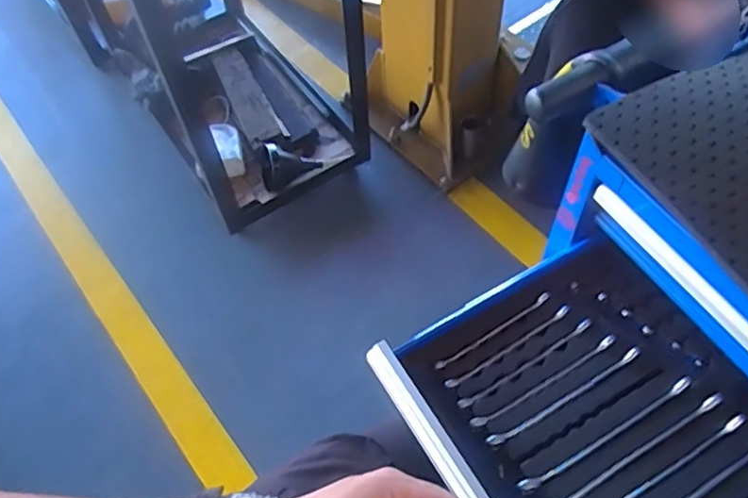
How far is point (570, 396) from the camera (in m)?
0.605
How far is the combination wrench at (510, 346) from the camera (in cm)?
63.9
